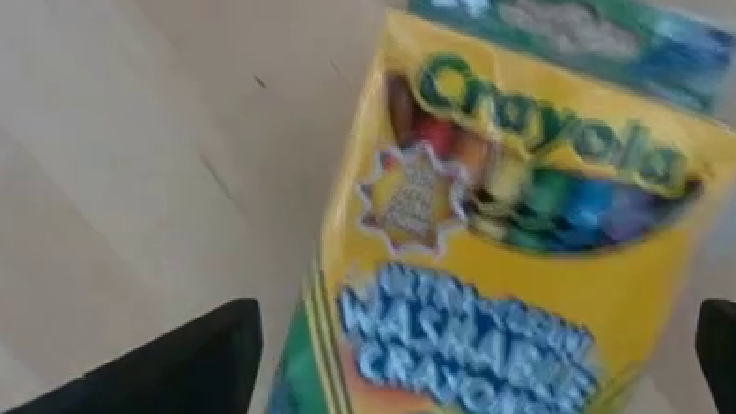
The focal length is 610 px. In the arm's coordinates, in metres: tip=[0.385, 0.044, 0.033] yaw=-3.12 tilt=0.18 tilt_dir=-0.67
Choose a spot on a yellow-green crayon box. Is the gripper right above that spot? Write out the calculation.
Yellow-green crayon box: at (510, 255)
Where the gripper would land: (489, 299)
Gap right in the picture ≈ 0.004 m
Gap up in the picture ≈ 0.009 m
Picture right, in the arm's axes = (cos(yaw), sin(yaw)) = (cos(-3.12), sin(-3.12)) = (-1.000, -0.022)
Picture up, in the arm's axes = (-sin(yaw), cos(yaw)) = (0.022, -1.000)
Move = gap right × picture right + gap up × picture up = 0.004 × (-1.000, -0.022) + 0.009 × (0.022, -1.000) = (-0.004, -0.009) m
Target = tip + move = (0.385, 0.044) + (-0.004, -0.009) = (0.381, 0.035) m
Distance to move = √((-0.004)² + (-0.009)²) = 0.010 m
Lined up (within 0.02 m)? 0.010 < 0.02, so yes
